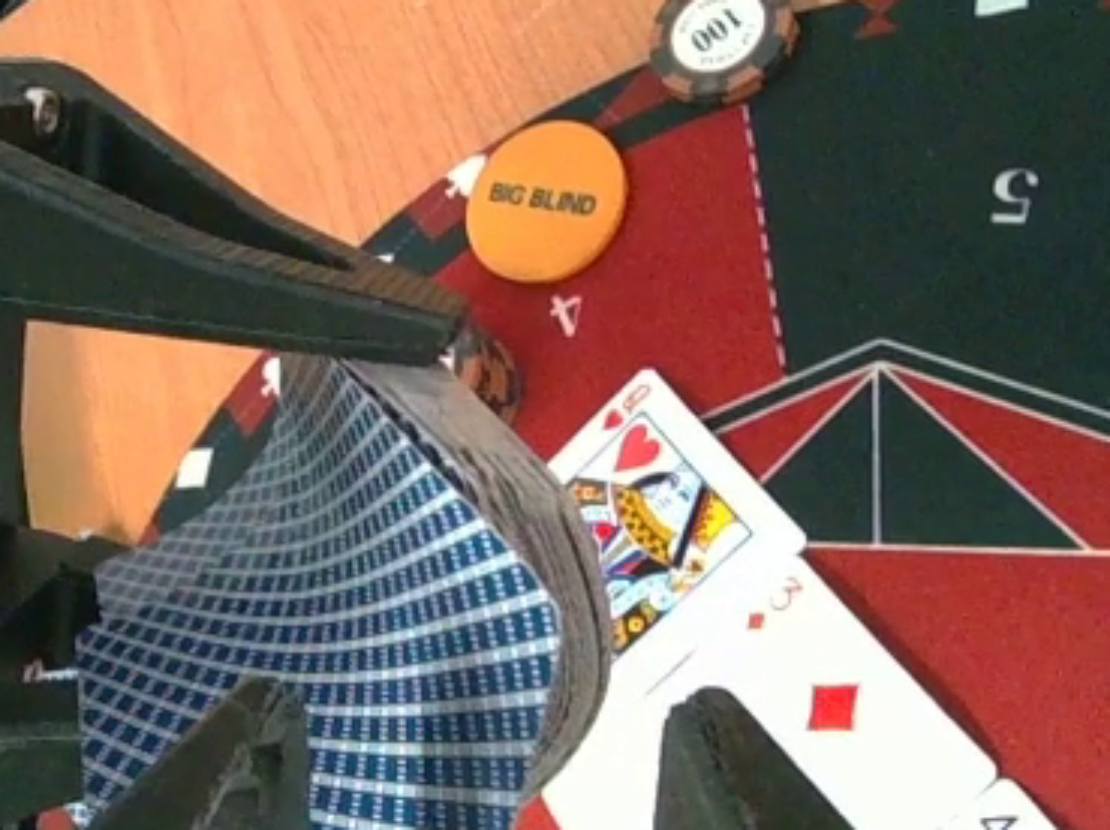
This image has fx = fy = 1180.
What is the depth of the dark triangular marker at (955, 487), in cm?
25.5
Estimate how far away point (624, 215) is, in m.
0.322
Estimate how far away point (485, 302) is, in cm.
33.5
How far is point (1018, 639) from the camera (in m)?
0.243
